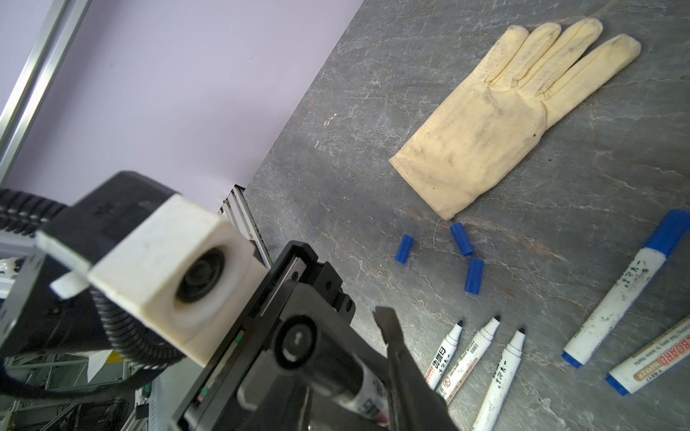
(1) Seen from the camera, would moving leftward make the gripper's sideways miss of the blue cap at (456, 229) worse?
(A) yes
(B) no
Solution: (A)
(2) For a loop over y counting up from 0 in top-left-origin pixel coordinates, which is reached first, the blue cap at (456, 229) or the glove?
(A) the blue cap
(B) the glove
Solution: (B)
(3) Which gripper side, left or right, should face the blue cap at (456, 229) for a sideways push, as the camera sees it?
(A) left
(B) right
Solution: (B)
